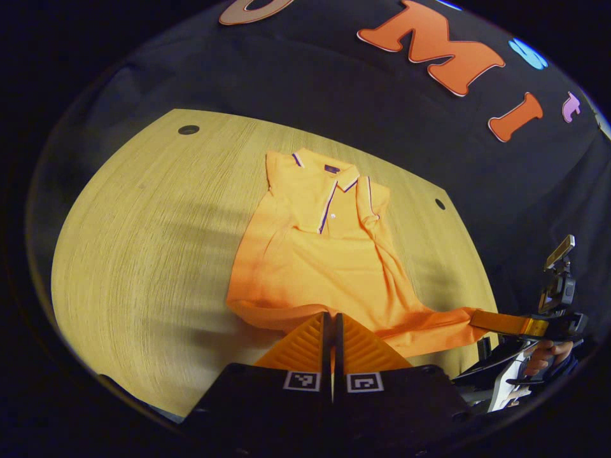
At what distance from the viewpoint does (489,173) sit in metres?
0.571

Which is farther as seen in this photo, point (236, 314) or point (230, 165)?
point (230, 165)

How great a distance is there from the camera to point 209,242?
0.848ft

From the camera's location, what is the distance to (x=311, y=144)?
1.711ft

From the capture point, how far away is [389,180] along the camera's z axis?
0.561 m

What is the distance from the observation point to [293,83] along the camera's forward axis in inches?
15.63

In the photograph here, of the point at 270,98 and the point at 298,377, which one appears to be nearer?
the point at 298,377

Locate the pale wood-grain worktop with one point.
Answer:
(142, 254)

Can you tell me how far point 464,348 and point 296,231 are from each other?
1.438ft

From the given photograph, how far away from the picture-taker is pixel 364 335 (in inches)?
4.18

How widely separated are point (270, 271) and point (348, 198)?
24.7 centimetres

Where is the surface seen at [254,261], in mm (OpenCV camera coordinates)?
(-69, 49, 263)

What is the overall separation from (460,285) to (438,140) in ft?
1.703

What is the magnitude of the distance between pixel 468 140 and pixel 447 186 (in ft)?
0.928

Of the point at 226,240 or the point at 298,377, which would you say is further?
the point at 226,240

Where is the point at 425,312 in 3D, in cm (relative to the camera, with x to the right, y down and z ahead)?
(20.3, 16.7, 28.1)

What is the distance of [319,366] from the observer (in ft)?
0.255

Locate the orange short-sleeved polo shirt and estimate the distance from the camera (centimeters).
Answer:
(314, 254), 30.5 centimeters

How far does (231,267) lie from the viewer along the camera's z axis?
0.249 meters
